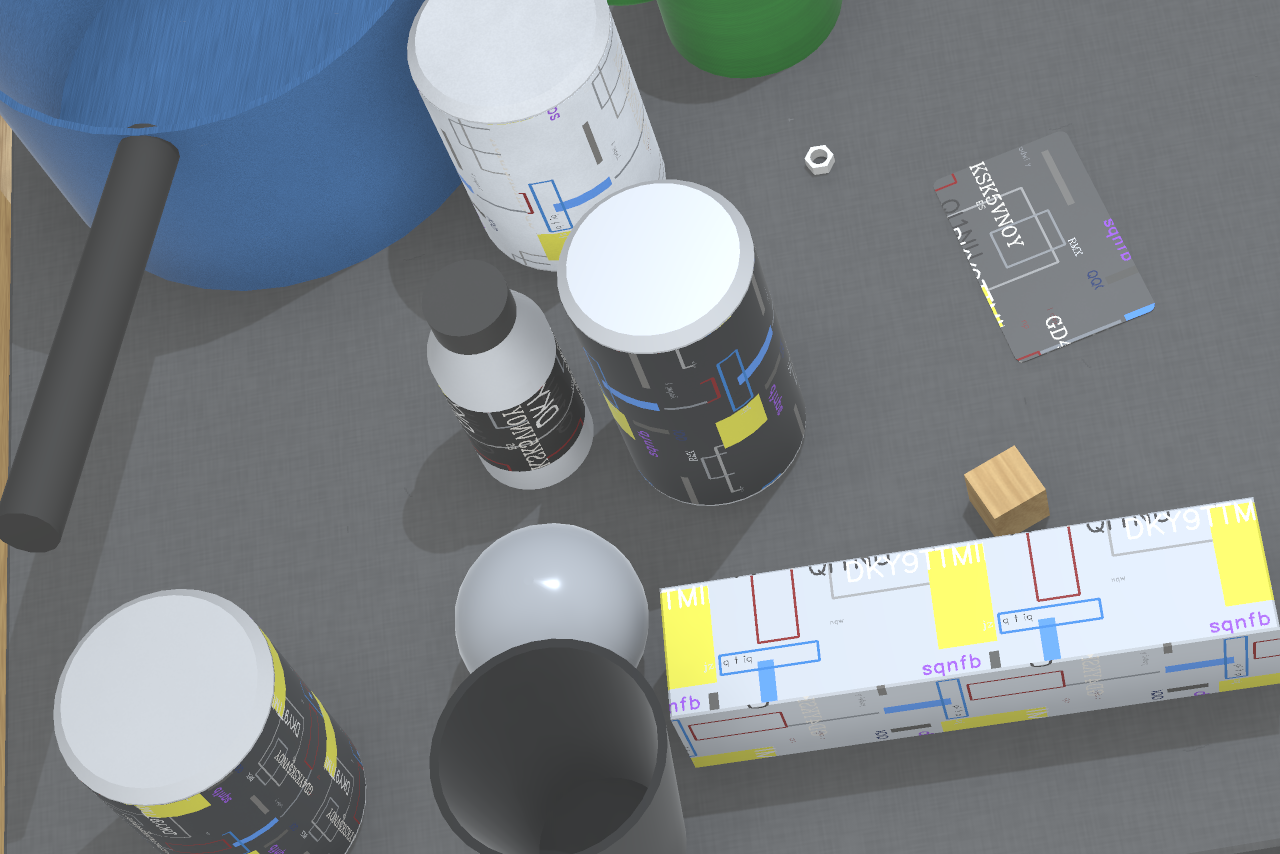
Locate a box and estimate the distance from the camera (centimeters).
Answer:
[971, 634], 88.6 centimeters

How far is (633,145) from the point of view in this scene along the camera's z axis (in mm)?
999

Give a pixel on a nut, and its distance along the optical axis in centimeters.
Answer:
[819, 153], 103.9 centimeters

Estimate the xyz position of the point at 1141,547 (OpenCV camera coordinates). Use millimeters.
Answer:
(164, 39, 888)

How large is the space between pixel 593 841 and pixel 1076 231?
0.287 meters

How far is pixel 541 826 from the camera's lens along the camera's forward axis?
0.931m

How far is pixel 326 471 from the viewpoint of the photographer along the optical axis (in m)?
1.020

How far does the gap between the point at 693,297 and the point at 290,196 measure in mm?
202

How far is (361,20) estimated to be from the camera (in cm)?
111.2

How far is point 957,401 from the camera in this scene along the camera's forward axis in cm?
98.0

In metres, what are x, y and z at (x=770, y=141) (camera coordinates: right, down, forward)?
(0.050, -0.110, 1.048)

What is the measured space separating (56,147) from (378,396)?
0.150 meters

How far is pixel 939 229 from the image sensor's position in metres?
1.015

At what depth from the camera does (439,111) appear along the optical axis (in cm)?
95.7

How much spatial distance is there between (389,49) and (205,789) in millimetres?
286

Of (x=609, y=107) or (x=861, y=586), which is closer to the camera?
(x=861, y=586)

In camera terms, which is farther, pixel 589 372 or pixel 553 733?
pixel 589 372

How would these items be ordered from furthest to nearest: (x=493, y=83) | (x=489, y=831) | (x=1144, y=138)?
(x=1144, y=138), (x=493, y=83), (x=489, y=831)

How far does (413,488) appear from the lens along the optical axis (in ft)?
3.311
